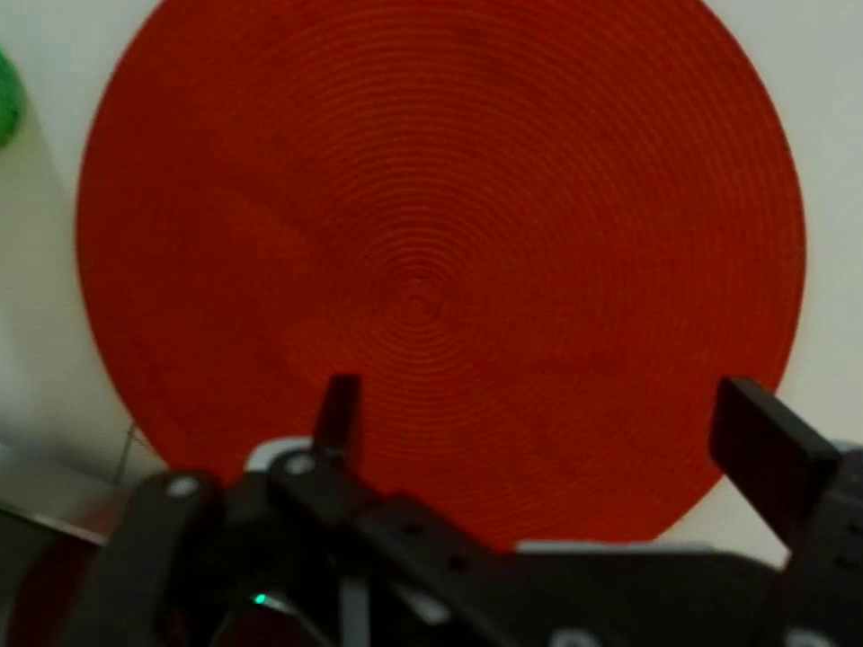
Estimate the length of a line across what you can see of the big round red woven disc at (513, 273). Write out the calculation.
Actual span: about 37.0 cm
Endpoints: (80, 273), (804, 273)
Span in the image = 804 - 80 = 724 px
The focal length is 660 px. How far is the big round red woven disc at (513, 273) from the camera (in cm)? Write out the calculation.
Distance from the camera = focal length * actual span / span in the image = 660 * 37.0 / 724 = 33.7 cm
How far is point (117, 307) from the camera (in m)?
0.363
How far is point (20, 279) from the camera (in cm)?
36.8
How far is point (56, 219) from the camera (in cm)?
35.4
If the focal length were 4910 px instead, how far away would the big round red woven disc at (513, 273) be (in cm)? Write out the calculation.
Distance from the camera = focal length * actual span / span in the image = 4910 * 37.0 / 724 = 250.9 cm
